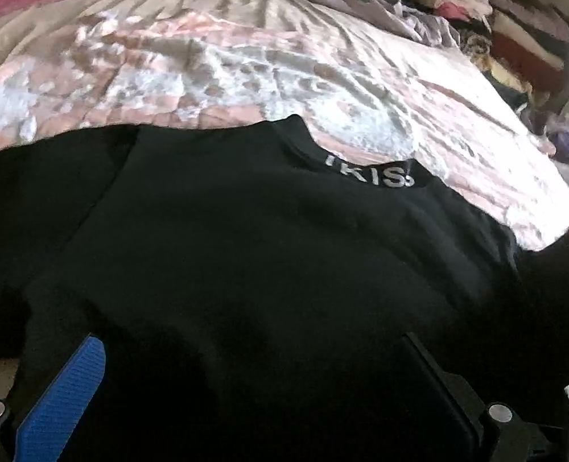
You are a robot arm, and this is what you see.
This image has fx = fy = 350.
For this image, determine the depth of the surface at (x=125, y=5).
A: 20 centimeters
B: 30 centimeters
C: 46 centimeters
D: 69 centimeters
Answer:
C
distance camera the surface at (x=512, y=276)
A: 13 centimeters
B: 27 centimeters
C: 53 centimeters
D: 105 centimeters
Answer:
B
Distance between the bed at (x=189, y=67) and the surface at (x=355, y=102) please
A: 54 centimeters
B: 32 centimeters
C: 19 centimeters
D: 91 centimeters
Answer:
C
